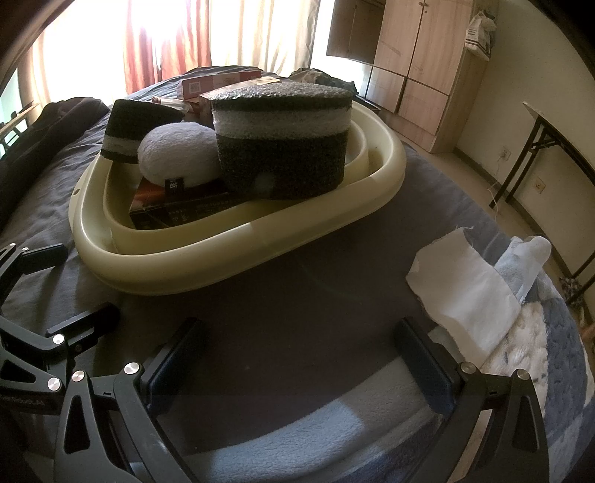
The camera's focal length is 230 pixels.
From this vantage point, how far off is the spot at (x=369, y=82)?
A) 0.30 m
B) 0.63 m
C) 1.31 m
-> C) 1.31 m
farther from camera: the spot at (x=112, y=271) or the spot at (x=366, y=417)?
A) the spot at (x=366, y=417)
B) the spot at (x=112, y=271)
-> A) the spot at (x=366, y=417)
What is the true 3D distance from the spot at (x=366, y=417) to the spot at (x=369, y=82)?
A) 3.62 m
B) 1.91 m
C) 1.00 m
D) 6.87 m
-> B) 1.91 m
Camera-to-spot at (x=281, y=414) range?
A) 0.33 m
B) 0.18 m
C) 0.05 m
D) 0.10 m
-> D) 0.10 m
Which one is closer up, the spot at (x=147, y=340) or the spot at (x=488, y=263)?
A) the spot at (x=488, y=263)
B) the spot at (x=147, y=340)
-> B) the spot at (x=147, y=340)
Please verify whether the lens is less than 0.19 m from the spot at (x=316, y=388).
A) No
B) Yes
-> B) Yes
